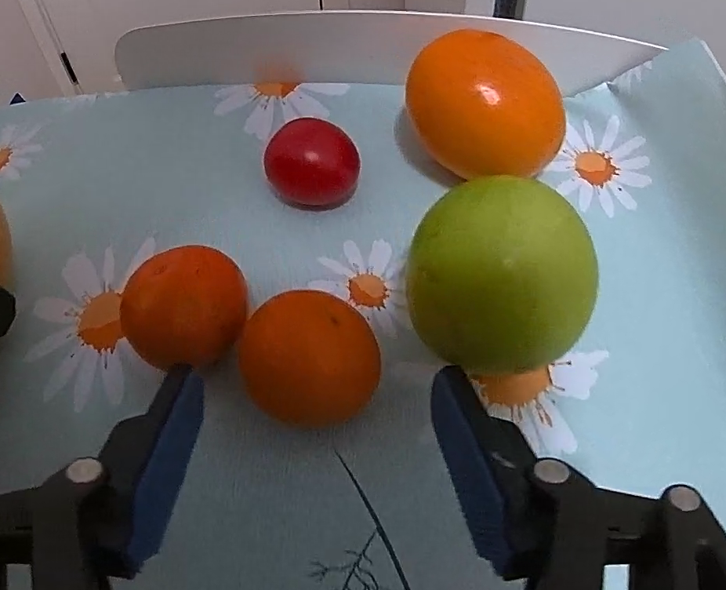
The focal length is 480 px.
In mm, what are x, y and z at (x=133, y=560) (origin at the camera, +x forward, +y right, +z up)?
(60, -34, -42)

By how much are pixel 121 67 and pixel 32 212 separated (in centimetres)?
8.4

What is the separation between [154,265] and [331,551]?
0.299ft

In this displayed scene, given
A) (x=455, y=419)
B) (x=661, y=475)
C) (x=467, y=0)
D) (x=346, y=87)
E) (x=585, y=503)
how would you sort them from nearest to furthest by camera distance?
(x=585, y=503), (x=455, y=419), (x=661, y=475), (x=346, y=87), (x=467, y=0)

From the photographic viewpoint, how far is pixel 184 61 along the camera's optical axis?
19.3cm

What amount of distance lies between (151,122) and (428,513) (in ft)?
0.636

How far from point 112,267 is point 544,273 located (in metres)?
0.142

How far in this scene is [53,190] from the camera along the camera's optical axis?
17.7cm

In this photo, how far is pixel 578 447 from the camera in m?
0.126

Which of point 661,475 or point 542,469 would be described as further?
point 661,475

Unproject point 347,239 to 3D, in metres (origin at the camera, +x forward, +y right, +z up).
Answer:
(0.164, -0.005, 0.019)

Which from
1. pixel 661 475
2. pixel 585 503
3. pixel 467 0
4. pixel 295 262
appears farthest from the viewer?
pixel 467 0

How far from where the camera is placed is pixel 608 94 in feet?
0.611

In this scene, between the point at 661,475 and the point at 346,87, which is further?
the point at 346,87

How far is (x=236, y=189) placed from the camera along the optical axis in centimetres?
17.5

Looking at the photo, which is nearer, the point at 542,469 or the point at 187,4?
the point at 542,469

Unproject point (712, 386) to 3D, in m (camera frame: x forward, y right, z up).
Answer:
(0.131, 0.120, -0.034)

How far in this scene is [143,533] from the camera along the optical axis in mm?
66

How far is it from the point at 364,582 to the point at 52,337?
0.128 meters

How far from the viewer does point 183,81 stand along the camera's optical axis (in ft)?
0.665

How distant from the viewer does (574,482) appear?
2.95 inches

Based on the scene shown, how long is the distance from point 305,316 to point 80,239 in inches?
4.33

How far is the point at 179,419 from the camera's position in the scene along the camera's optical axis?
0.094 meters
